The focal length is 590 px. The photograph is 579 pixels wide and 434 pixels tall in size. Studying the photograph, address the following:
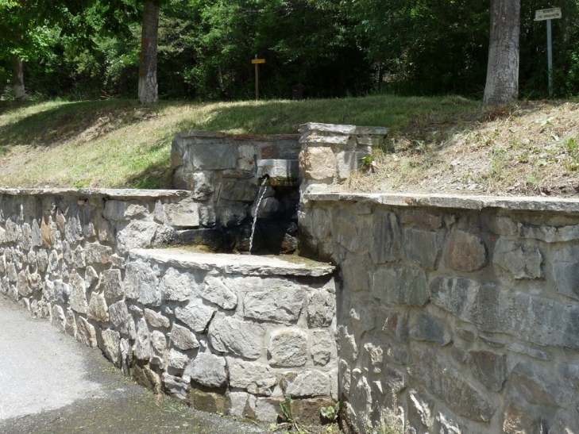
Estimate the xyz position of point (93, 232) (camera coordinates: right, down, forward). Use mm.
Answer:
(-1804, 139, 5450)

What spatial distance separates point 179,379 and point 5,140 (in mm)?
9669

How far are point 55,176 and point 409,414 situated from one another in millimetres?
6150

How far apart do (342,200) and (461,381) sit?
1.46 meters

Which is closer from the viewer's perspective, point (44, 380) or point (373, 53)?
point (44, 380)

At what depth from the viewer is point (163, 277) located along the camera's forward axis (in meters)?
4.41

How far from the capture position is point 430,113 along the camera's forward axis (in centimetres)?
576

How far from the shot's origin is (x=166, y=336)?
4.49 meters

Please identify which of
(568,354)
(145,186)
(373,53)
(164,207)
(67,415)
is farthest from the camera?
(373,53)

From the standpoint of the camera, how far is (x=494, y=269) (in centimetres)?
273

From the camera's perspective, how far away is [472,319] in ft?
9.35

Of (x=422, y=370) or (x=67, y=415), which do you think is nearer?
(x=422, y=370)

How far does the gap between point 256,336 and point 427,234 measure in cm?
150

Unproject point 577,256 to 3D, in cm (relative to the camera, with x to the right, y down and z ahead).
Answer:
(114, 16, 233)

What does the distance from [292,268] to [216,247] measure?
5.17 ft

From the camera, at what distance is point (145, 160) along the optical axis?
23.4 ft

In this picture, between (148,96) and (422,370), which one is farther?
(148,96)

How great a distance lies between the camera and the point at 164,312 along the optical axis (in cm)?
446

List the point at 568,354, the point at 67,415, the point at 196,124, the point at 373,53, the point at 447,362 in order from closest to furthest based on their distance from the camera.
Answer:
the point at 568,354
the point at 447,362
the point at 67,415
the point at 196,124
the point at 373,53

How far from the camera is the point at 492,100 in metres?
6.53

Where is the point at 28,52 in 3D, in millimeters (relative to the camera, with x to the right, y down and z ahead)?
(-6783, -4268, 15387)

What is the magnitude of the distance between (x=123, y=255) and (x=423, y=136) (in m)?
2.75

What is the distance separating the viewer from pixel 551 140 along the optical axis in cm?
399
